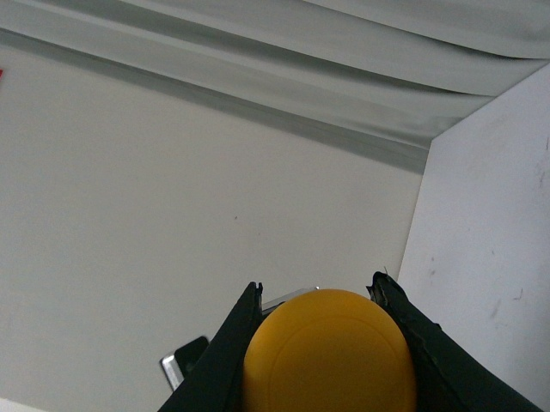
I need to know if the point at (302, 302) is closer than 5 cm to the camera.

nope

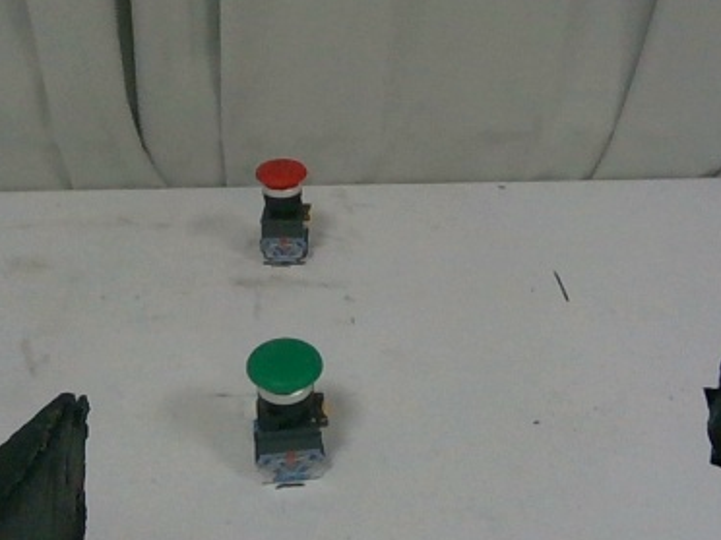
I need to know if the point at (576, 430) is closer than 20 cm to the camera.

nope

